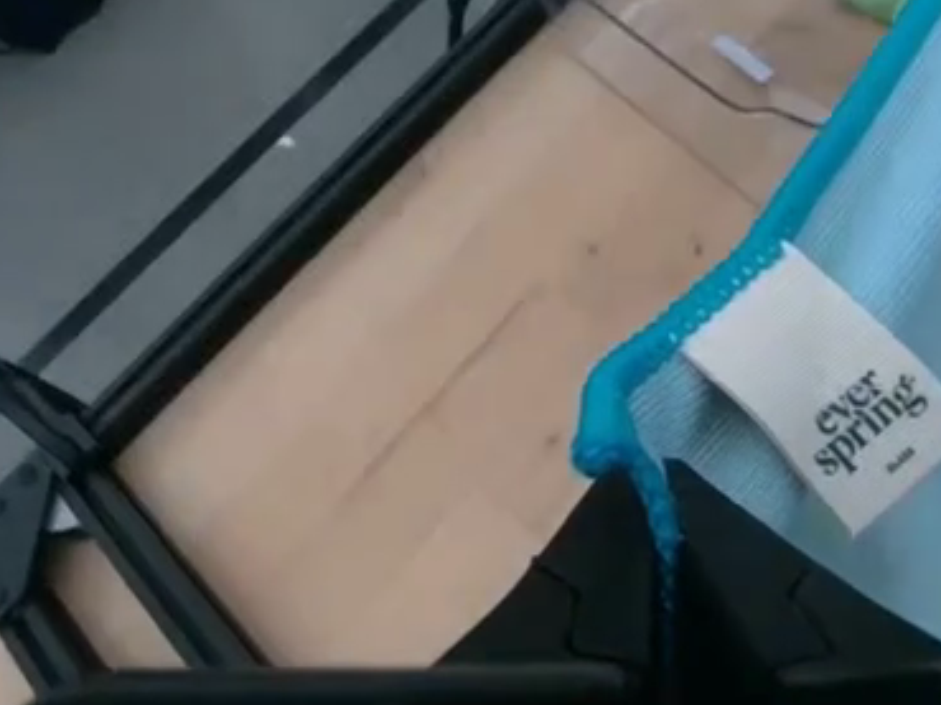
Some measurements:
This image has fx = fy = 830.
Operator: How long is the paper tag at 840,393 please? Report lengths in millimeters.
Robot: approx. 35 millimetres
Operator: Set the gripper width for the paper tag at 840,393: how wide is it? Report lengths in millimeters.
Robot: approx. 22 millimetres
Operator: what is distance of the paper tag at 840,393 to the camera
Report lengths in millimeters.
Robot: approx. 111 millimetres
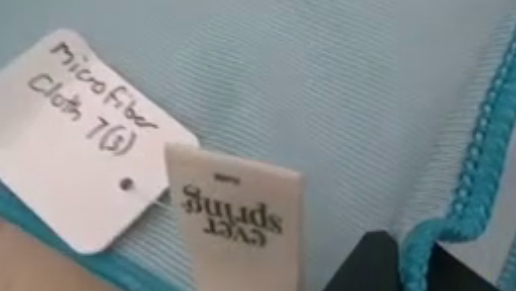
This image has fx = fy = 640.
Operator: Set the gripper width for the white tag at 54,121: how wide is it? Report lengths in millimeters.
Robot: approx. 46 millimetres
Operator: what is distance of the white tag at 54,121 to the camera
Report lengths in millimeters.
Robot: approx. 145 millimetres
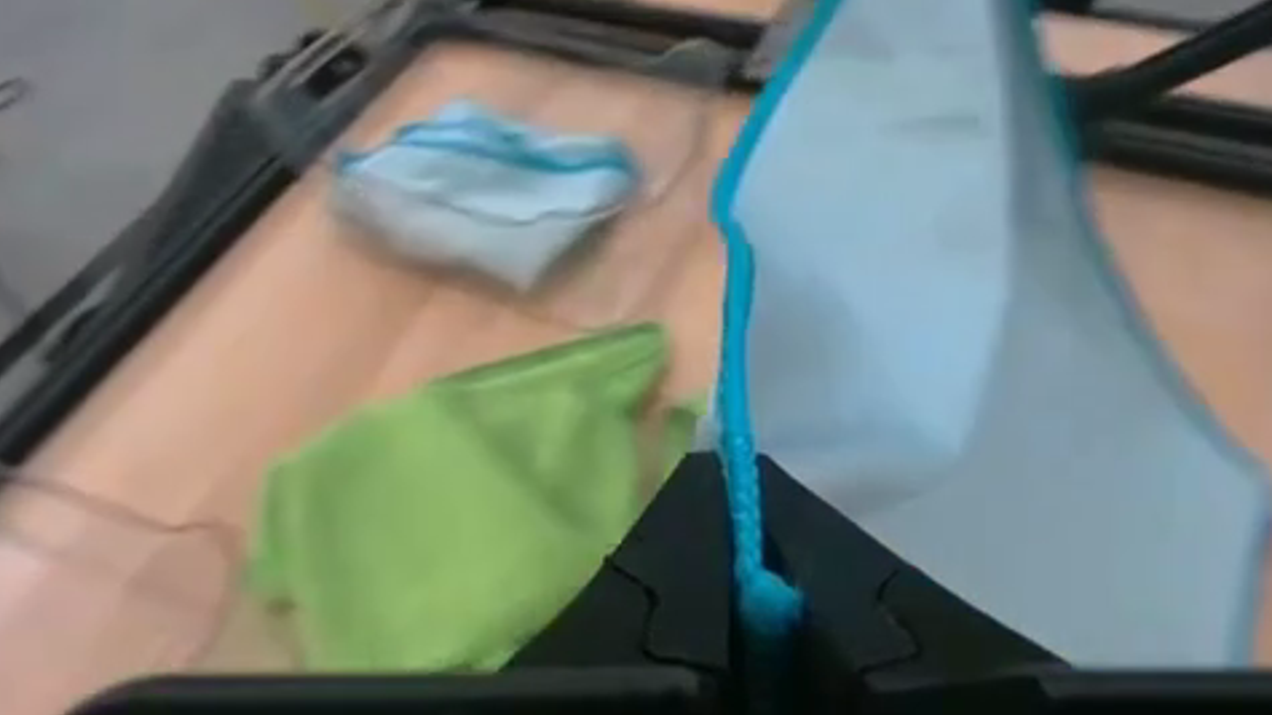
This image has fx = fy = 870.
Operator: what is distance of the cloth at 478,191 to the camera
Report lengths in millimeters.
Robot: approx. 567 millimetres
